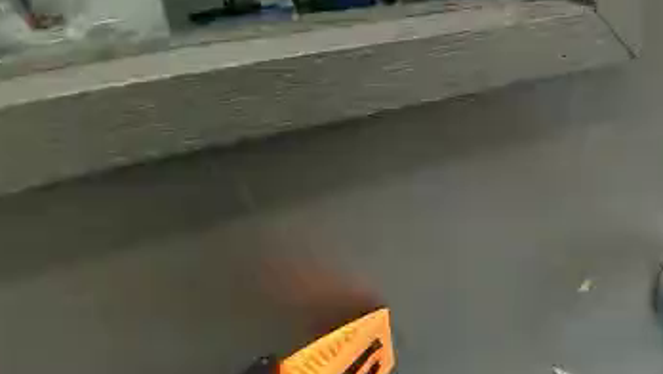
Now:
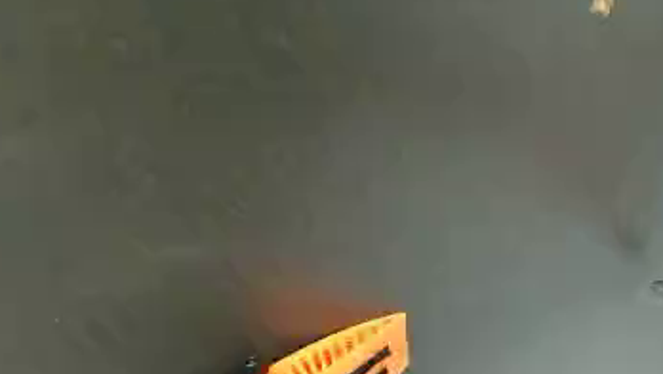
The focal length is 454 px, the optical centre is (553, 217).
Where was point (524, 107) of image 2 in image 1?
[547, 325]
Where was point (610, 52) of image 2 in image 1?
[596, 294]
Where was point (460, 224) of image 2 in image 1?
out of view
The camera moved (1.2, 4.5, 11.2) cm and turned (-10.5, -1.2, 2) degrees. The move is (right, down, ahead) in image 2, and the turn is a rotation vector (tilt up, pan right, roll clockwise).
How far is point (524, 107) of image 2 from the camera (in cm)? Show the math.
In image 1: (547, 325)
Lens distortion: small
With the camera's turn undone = (547, 325) rotated by (10.5, 1.2, -2) degrees = (559, 240)
Disparity in y = 240 - 107 = 133 px
Pixels from centre = 240 - 217 = 23 px
Depth = (focal length * move down - pixels from centre * move ahead) / disparity = (454 * 4.5 - 23 * 11.2) / 133 = (2043 - 257.6) / 133 = 1785.4 / 133 = 13.4 cm
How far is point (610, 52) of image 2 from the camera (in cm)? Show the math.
In image 1: (596, 294)
Lens distortion: small
With the camera's turn undone = (596, 294) rotated by (10.5, 1.2, -2) degrees = (606, 208)
Disparity in y = 208 - 52 = 156 px
Pixels from centre = 208 - 217 = -9 px
Depth = (focal length * move down - pixels from centre * move ahead) / disparity = (454 * 4.5 - (-9) * 11.2) / 156 = (2043 - (-100.8)) / 156 = 2143.8 / 156 = 13.7 cm
